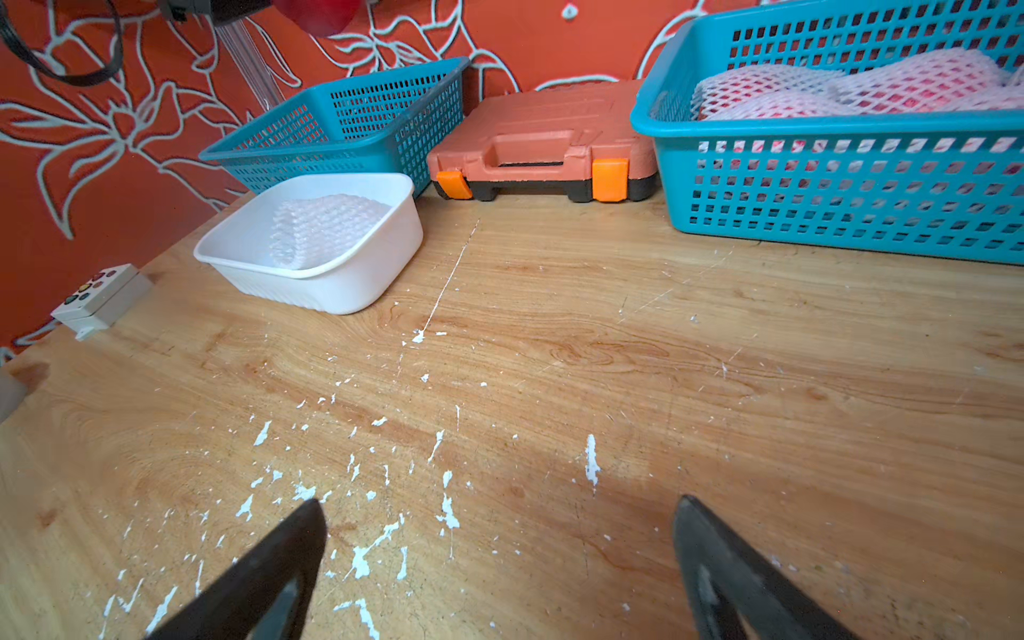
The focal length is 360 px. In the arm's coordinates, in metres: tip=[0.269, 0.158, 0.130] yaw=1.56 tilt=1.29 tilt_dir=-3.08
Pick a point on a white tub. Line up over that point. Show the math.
White tub: at (332, 288)
Where the gripper would land: (555, 611)
Offset right in the image ≈ -0.173 m
Offset up in the image ≈ 0.210 m
Image right, in the arm's axes = (cos(yaw), sin(yaw)) = (cos(1.56), sin(1.56)) = (0.011, 1.000)
Image up, in the arm's axes = (-sin(yaw), cos(yaw)) = (-1.000, 0.011)
Move = offset right × image right + offset up × image up = -0.173 × (0.011, 1.000) + 0.210 × (-1.000, 0.011) = (-0.212, -0.171) m
Goal = tip + move = (0.269, 0.158) + (-0.212, -0.171) = (0.057, -0.013) m
Distance to move = √((-0.212)² + (-0.171)²) = 0.272 m
Lined up to begin with (within 0.02 m)? 0.272 ≥ 0.02, so no
